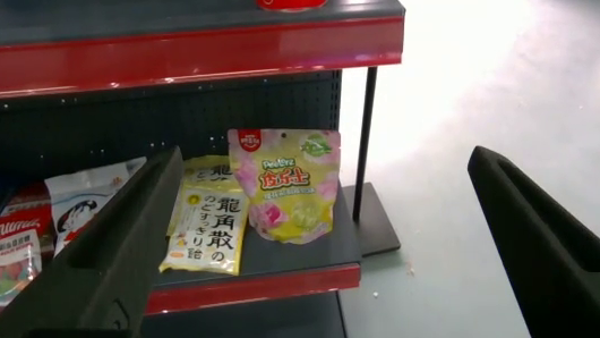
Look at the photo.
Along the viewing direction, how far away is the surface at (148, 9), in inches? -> Maybe 13.0 in.
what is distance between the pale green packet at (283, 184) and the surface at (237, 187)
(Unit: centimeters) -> approx 16.1 cm
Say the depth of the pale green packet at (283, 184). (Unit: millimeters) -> Looks like 589 mm.
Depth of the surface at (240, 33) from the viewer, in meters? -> 0.304 m or so.
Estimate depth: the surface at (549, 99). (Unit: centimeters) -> About 178.3 cm.
